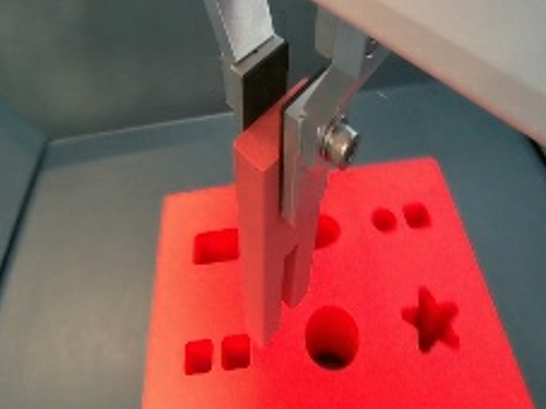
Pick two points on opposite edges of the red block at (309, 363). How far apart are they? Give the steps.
Actual span ~ 22.6 cm
Edge pixels: (147, 363), (513, 363)
Apparent span = 513 - 147 = 366 px
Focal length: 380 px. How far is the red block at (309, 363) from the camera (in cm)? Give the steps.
Distance from the camera = focal length * actual span / apparent span = 380 * 22.6 / 366 = 23.5 cm
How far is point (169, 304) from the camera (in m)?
0.27
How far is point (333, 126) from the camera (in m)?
0.11
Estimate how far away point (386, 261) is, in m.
0.27
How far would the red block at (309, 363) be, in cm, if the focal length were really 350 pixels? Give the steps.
Distance from the camera = focal length * actual span / apparent span = 350 * 22.6 / 366 = 21.6 cm
